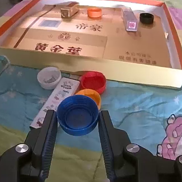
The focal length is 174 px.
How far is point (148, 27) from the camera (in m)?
0.301
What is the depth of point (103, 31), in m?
0.290
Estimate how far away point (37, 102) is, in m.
0.199
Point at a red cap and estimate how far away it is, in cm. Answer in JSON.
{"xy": [94, 81], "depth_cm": 20.7}
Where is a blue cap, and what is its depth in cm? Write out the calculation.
Pixel: (78, 114)
Endpoints: (78, 93), (78, 136)
Size in the image = 136 - 93 = 43 px
Actual size ≈ 3.1 cm
Distance from the camera = focal length * actual size / size in the image = 174 * 3.1 / 43 = 12.5 cm
